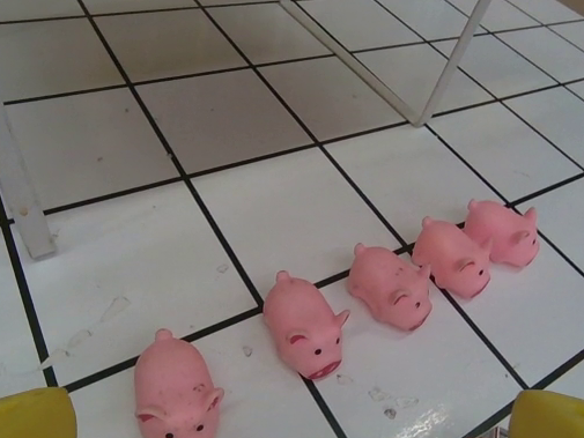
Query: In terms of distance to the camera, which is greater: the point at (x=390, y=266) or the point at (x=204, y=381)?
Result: the point at (x=390, y=266)
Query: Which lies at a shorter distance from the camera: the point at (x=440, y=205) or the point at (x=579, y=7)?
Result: the point at (x=440, y=205)
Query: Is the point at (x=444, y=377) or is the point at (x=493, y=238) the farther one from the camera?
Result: the point at (x=493, y=238)
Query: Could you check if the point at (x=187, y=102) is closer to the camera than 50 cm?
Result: yes
